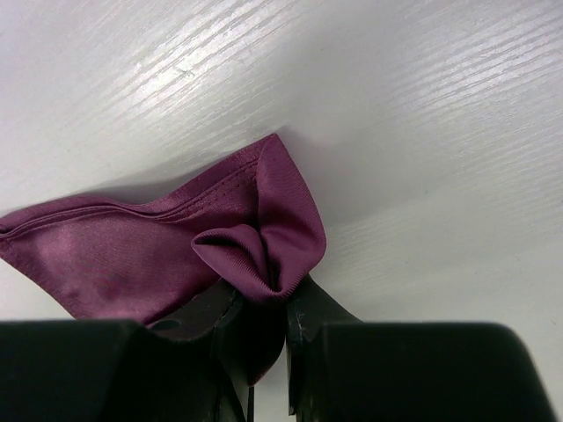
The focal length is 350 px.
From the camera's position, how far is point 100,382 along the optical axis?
31 millimetres

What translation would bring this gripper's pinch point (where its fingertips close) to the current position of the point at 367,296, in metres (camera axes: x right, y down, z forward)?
(0.049, 0.024, 0.031)

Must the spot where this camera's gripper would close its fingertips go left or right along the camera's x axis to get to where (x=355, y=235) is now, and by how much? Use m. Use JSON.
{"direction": "right", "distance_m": 0.038}

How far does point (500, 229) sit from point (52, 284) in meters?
0.24

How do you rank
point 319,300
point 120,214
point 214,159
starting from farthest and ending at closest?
1. point 120,214
2. point 214,159
3. point 319,300

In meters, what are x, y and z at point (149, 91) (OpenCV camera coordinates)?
(-0.051, -0.047, 0.133)

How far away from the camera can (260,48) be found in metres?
0.12

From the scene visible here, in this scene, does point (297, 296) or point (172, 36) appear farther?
point (172, 36)

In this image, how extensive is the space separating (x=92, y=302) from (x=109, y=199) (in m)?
0.09

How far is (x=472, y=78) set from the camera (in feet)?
0.38

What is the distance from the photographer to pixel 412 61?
115 mm

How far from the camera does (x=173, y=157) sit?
148mm

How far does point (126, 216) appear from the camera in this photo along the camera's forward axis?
167mm

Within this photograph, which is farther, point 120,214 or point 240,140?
point 120,214

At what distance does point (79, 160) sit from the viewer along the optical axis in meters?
0.15

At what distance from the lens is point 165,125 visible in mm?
140

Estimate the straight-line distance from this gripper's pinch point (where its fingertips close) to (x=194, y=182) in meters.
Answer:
0.05

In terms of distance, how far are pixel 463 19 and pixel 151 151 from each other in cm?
12.4

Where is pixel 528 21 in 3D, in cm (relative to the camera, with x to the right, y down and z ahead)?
(7.4, -5.8, 10.5)

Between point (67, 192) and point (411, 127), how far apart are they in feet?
0.52

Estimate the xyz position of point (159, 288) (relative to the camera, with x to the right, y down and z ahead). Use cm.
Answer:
(-6.9, 4.2, 19.3)

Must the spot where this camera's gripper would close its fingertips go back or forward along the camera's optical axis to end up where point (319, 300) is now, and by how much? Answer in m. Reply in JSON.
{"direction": "back", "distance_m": 0.058}

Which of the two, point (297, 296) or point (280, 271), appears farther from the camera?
point (280, 271)

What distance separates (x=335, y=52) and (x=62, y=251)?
0.17 m

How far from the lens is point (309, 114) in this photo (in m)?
0.13

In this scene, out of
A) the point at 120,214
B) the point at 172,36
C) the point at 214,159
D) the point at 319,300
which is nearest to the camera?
the point at 319,300

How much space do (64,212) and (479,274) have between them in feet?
0.67
